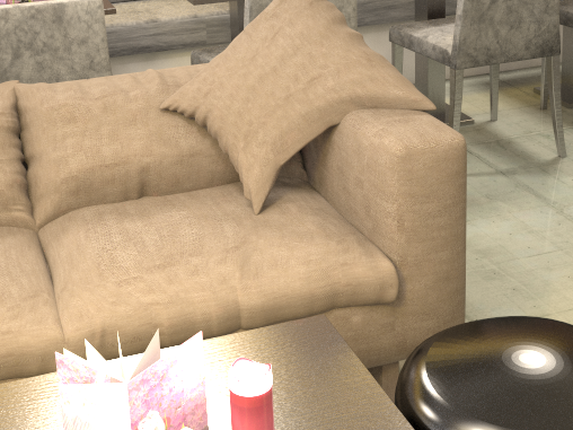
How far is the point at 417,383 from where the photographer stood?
164 cm

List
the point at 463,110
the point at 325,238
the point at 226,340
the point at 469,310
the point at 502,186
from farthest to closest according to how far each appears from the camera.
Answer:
the point at 463,110, the point at 502,186, the point at 469,310, the point at 325,238, the point at 226,340

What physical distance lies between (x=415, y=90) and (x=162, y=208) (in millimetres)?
641

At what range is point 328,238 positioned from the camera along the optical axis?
216 cm

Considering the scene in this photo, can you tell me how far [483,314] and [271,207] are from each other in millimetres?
696

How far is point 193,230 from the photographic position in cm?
222

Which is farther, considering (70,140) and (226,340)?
(70,140)

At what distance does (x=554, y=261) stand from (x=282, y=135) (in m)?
1.05

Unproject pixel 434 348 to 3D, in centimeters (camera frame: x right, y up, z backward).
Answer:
(24, -21, -171)

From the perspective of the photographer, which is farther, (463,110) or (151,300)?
(463,110)

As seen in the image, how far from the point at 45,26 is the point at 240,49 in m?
0.82

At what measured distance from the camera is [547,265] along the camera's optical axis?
2.88 m

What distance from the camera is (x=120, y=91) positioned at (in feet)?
7.75

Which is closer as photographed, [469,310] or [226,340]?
[226,340]

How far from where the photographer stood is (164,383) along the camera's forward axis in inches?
57.7

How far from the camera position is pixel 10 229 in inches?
90.2

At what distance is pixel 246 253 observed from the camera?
6.96 ft

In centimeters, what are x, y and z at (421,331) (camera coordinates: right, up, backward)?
(29, -24, -221)

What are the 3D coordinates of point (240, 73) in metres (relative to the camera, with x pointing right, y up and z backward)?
(-0.10, 0.32, -2.27)

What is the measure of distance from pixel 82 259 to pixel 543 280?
1.32m

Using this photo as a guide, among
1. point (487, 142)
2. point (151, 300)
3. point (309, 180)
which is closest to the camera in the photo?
point (151, 300)

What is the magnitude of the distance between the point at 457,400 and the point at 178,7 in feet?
9.24

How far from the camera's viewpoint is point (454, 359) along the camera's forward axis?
1664 mm
